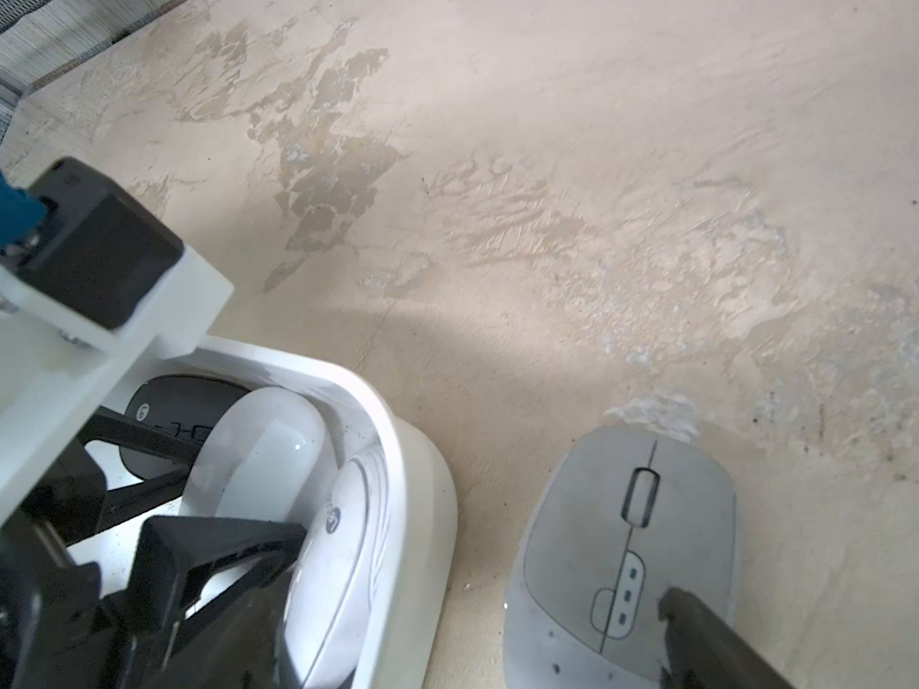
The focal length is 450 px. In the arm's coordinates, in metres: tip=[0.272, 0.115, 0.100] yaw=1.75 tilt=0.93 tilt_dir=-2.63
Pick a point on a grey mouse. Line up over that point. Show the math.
Grey mouse: at (632, 528)
Going straight down, the gripper lands at: (534, 605)
Error right in the image ≈ 0.030 m
Error up in the image ≈ 0.020 m
Image right, in the arm's axes = (cos(yaw), sin(yaw)) = (cos(1.75), sin(1.75)) = (-0.178, 0.984)
Image up, in the arm's axes = (-sin(yaw), cos(yaw)) = (-0.984, -0.178)
Move = error right * image right + error up * image up = 0.030 * (-0.178, 0.984) + 0.020 * (-0.984, -0.178) = (-0.025, 0.026) m
Goal = tip + move = (0.272, 0.115) + (-0.025, 0.026) = (0.247, 0.141) m
Length of the move = sqrt((-0.025)^2 + 0.026^2) = 0.036 m
Lined up already (within 0.02 m)? 0.036 >= 0.02, so no
